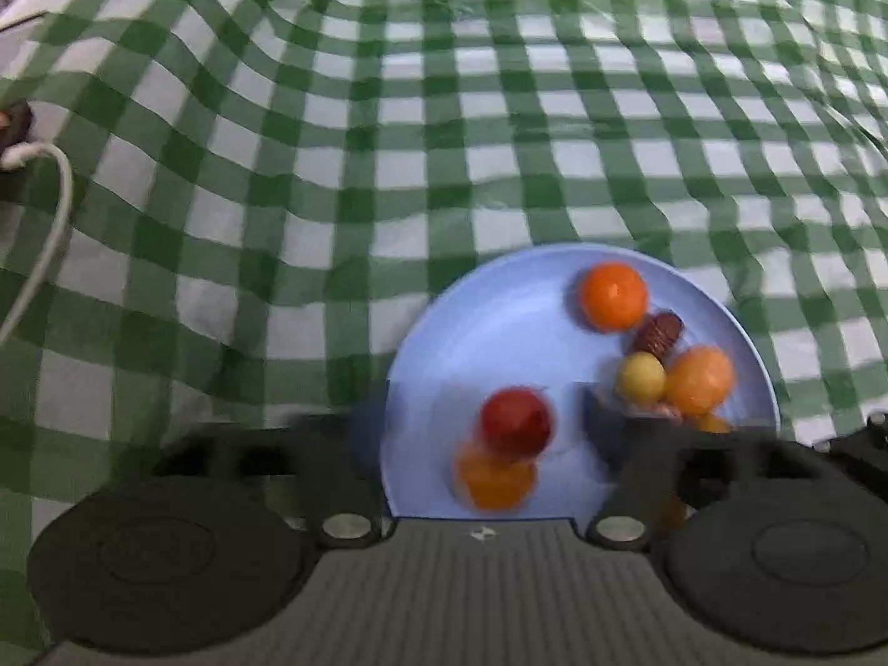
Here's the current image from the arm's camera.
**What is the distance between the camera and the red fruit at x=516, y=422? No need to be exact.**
approx. 7 inches

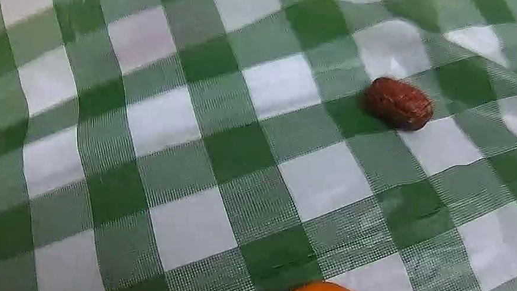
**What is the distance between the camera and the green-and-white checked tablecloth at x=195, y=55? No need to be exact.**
approx. 8 inches

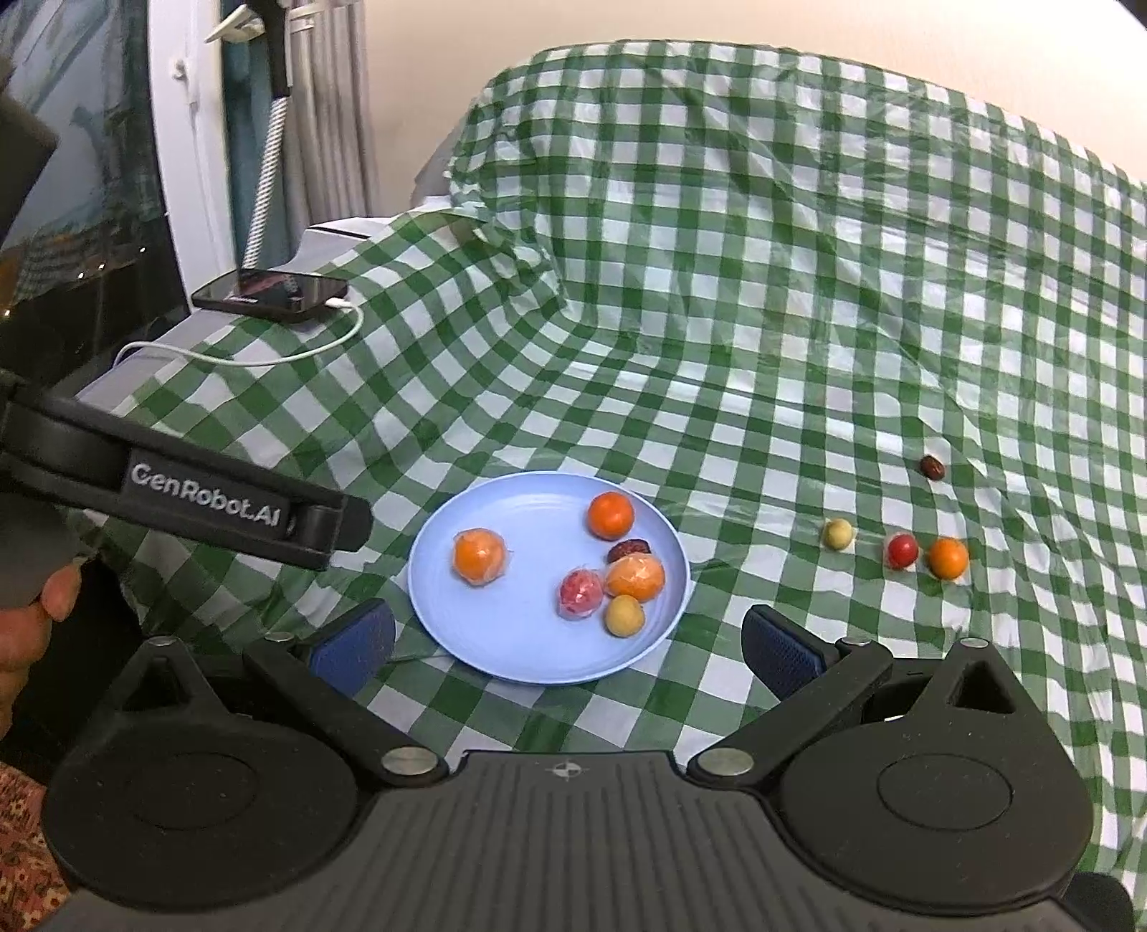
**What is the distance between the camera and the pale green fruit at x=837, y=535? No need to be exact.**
approx. 16 inches

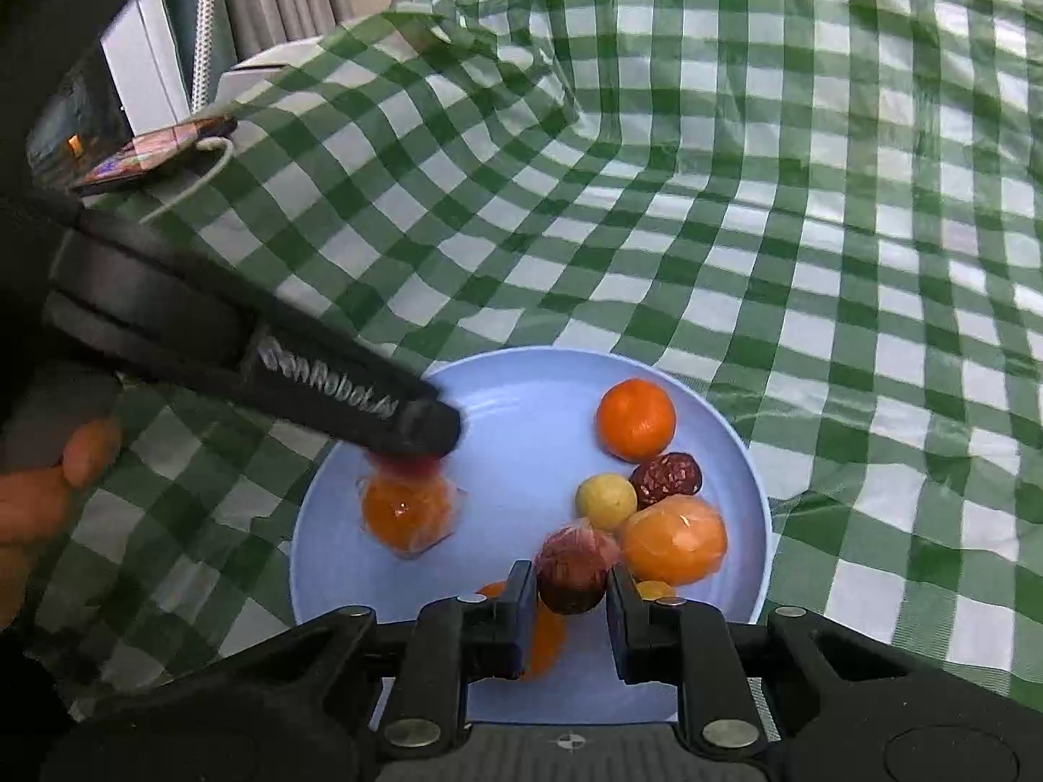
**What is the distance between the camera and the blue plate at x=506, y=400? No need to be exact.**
approx. 11 inches

